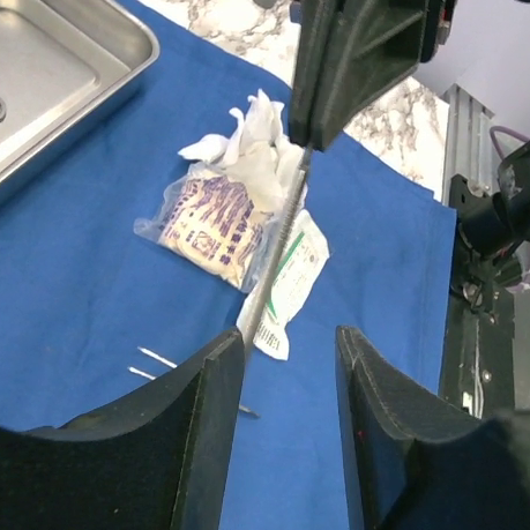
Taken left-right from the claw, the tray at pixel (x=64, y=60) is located 195 millimetres to the left.
